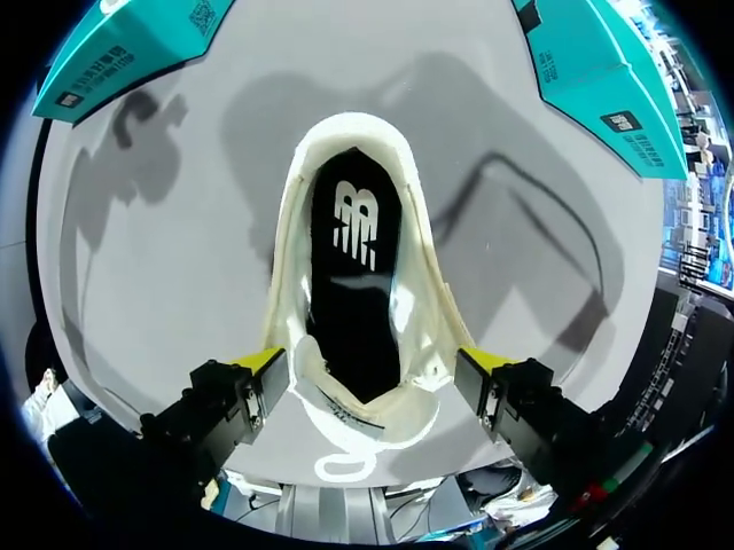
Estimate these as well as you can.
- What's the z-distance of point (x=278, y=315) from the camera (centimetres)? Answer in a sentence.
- Measured from the camera, point (x=278, y=315) is 11.2 centimeters away.
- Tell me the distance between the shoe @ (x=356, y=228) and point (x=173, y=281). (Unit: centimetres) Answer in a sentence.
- The 3D distance between the shoe @ (x=356, y=228) and point (x=173, y=281) comes to 20.3 centimeters.
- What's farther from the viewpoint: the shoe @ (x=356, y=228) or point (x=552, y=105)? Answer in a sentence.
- Between point (x=552, y=105) and the shoe @ (x=356, y=228), the one that lies farther from the camera is point (x=552, y=105).
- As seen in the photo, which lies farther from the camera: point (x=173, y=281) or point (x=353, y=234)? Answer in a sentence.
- Between point (x=173, y=281) and point (x=353, y=234), the object deeper in the scene is point (x=173, y=281).
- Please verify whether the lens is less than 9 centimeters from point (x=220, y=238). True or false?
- False
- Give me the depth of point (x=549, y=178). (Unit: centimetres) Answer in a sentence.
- Looking through the camera, point (x=549, y=178) is about 21.4 centimeters away.
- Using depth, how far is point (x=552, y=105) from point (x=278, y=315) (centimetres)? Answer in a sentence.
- A string stretched from point (x=552, y=105) to point (x=278, y=315) would measure 36.5 centimeters.
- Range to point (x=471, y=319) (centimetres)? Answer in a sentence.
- Along the camera's viewing axis, point (x=471, y=319) is 23.4 centimeters out.
